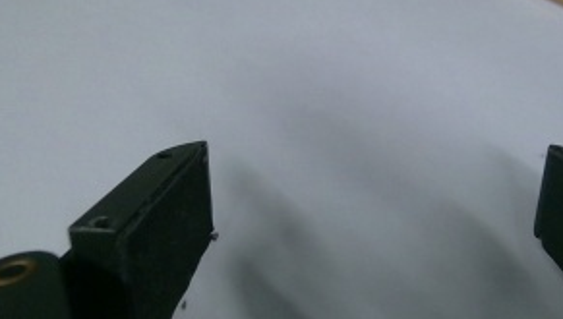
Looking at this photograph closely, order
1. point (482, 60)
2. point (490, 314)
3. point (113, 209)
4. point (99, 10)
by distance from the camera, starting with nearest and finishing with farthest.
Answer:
point (113, 209), point (490, 314), point (482, 60), point (99, 10)

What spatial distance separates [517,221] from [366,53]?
73mm

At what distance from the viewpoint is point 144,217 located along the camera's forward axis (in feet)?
0.227

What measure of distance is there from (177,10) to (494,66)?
0.121 m

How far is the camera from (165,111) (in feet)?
0.478

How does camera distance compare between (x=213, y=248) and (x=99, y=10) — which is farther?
(x=99, y=10)

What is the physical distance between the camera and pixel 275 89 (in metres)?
0.142

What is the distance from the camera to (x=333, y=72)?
5.58 inches

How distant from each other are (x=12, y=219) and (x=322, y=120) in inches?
3.77

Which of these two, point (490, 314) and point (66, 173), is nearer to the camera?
point (490, 314)

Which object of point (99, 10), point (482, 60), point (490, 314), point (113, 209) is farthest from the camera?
point (99, 10)

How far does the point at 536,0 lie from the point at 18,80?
0.637 feet

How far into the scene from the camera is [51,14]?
0.173 metres

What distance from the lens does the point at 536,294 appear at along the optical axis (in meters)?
0.107

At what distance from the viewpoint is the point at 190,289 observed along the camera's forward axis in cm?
11.8

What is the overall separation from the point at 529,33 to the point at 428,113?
0.173ft

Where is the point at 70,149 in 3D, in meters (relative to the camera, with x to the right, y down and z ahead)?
(-0.067, -0.003, 0.143)

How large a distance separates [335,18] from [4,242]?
4.97 inches

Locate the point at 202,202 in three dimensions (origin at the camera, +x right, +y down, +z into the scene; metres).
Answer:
(-0.016, 0.009, 0.093)

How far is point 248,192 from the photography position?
0.126m

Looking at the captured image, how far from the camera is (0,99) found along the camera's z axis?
158mm

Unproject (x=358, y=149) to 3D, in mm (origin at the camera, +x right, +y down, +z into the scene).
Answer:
(24, -3, 128)

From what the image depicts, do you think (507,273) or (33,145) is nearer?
(507,273)
